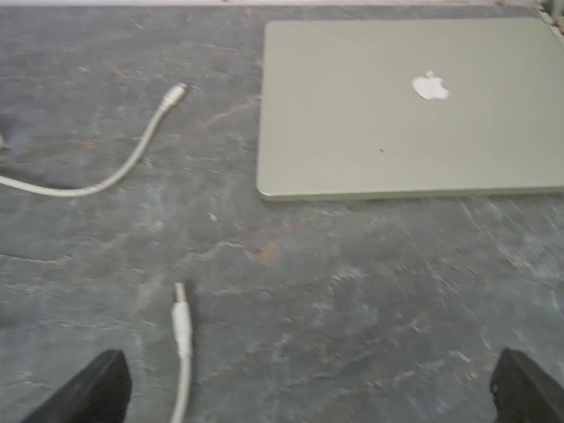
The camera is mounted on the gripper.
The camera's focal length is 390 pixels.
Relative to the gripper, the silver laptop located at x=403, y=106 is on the right.
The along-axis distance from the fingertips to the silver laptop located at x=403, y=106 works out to 26.6 cm.
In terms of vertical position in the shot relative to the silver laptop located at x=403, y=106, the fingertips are further down.
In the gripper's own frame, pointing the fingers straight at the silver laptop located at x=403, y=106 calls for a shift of 8.6 cm to the right and 2.9 cm down.
